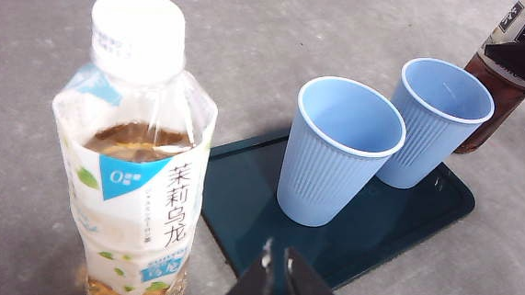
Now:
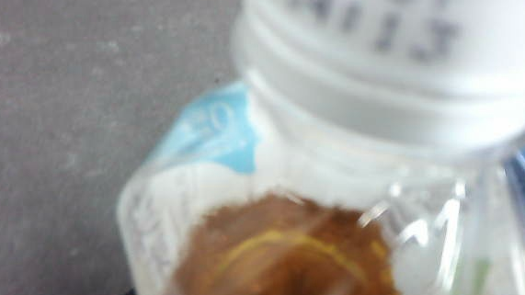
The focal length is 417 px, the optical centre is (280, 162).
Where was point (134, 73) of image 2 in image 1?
[66, 65]
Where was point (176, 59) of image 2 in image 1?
hidden
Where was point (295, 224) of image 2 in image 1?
hidden
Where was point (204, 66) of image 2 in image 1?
hidden
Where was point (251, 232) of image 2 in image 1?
hidden
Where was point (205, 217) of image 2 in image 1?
hidden
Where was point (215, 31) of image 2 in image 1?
hidden
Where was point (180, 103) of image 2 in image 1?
hidden
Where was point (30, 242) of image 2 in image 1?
out of view
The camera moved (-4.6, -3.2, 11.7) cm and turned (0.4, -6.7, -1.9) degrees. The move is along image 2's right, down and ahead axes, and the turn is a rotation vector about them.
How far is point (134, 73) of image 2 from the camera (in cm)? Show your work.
Same point in image 1: (66, 65)
Lens distortion: small
Corrected for the turn = (66, 65) rotated by (-0.4, 6.7, 1.9) degrees = (128, 67)
Shift in x = 128 - 134 = -6 px, too small to triangulate
Depth ≈ 32.8 cm
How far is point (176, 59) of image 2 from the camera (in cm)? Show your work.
Same point in image 1: hidden, so can't triangulate
Depth ≈ 35.0 cm
